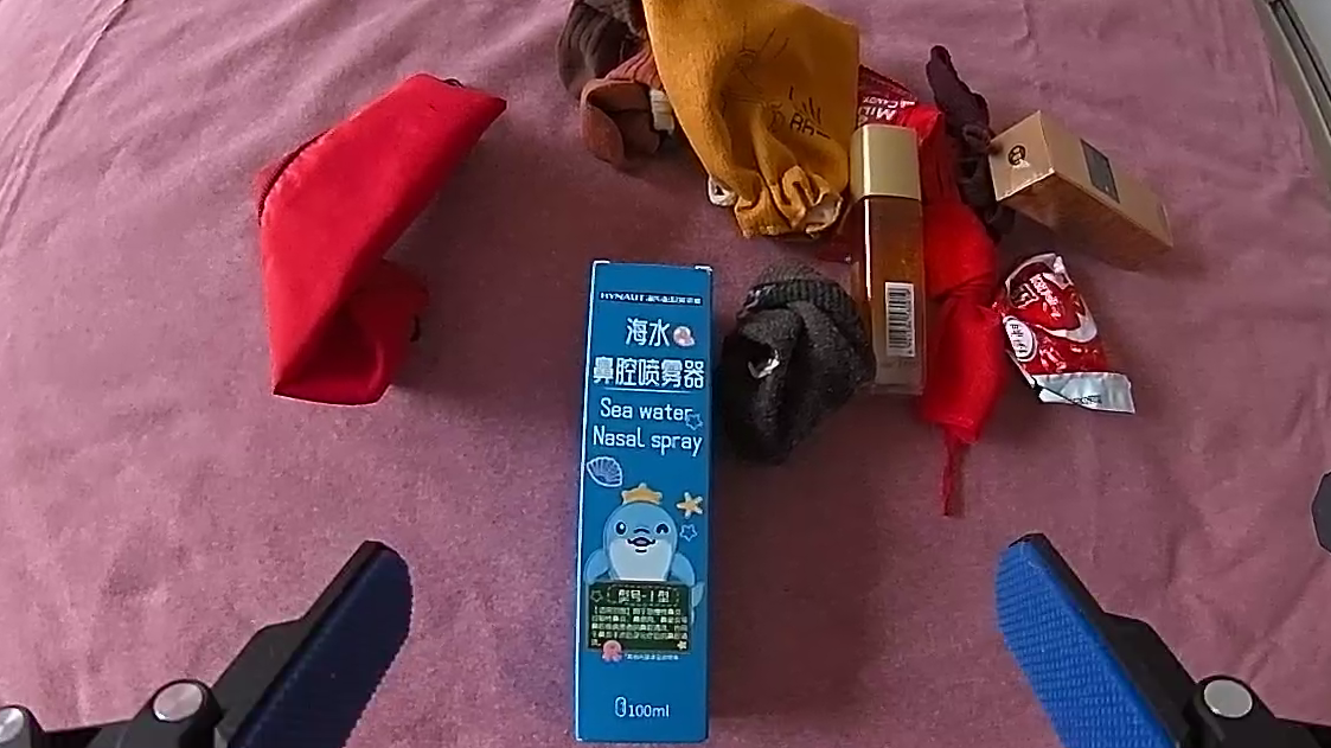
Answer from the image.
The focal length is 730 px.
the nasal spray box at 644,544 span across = 4 centimetres.
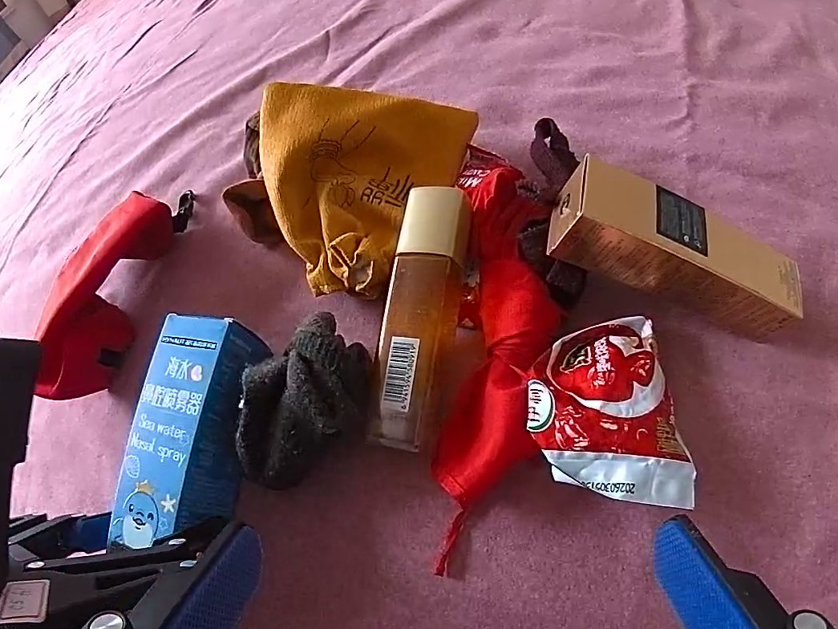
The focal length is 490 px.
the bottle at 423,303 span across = 3 centimetres.
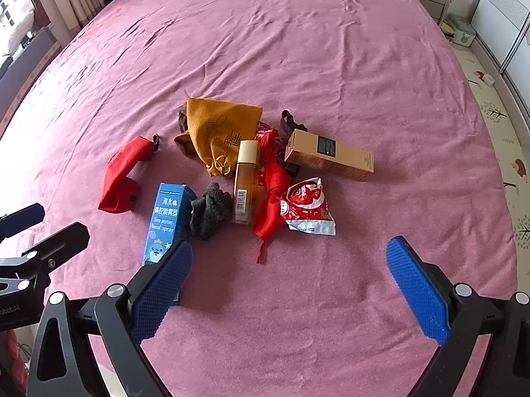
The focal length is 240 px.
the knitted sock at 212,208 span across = 5 centimetres.
